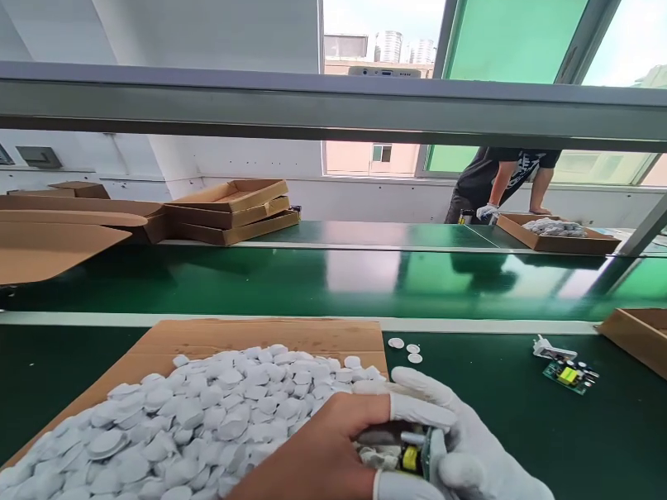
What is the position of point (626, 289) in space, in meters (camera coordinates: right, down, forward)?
(4.189, 0.733, 3.263)

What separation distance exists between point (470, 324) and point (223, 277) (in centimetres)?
81.4

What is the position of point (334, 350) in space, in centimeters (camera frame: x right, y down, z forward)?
(0.2, 21.0, 39.1)

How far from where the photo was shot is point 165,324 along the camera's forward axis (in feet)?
1.517

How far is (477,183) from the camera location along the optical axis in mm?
1612

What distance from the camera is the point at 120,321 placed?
47.0 cm

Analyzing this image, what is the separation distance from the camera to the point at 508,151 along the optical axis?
4.354 feet

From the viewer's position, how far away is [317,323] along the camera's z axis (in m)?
0.448

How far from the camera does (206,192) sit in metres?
1.103

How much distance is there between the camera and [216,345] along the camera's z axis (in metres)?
0.413

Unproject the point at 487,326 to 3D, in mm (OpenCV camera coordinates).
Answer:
(279, 184, 430)

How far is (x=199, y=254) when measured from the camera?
94.3cm

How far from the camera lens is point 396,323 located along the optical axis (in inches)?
17.34
